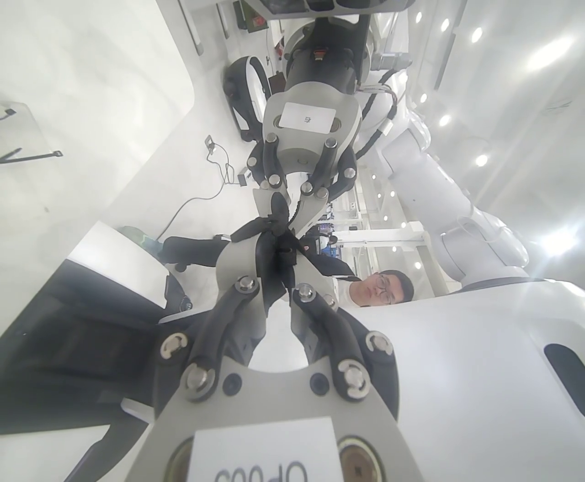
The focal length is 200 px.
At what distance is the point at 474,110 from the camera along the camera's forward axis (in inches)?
145.55

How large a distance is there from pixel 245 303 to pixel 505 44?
537.7cm

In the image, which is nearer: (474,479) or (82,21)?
(474,479)

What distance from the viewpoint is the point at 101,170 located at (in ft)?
0.825

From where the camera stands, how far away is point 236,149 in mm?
2115

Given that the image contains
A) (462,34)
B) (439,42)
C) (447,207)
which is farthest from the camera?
(439,42)

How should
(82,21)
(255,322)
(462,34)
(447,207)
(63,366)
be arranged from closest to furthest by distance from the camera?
(255,322) → (82,21) → (447,207) → (63,366) → (462,34)

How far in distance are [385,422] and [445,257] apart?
1.656 ft

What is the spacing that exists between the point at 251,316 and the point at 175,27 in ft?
6.556

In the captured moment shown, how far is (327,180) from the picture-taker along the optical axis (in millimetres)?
146

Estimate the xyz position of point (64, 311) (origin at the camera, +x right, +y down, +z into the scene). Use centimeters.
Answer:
(-54.8, 18.1, 51.5)

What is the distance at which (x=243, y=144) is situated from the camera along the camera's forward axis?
2.286m

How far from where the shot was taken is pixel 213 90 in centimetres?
172.0

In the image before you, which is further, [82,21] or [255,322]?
[82,21]

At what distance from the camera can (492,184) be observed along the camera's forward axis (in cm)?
372.2

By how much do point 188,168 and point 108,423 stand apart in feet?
4.314

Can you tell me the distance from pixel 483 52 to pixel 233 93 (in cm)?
439.4

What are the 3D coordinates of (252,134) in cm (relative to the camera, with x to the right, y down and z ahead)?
(-30.7, -111.8, 217.6)

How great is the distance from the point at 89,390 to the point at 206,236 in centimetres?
115.8

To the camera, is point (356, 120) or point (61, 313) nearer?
point (356, 120)

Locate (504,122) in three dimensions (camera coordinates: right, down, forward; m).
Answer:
(3.612, -1.893, 3.299)

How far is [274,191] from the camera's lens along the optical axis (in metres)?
0.146

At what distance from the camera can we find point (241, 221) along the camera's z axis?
219.1 cm
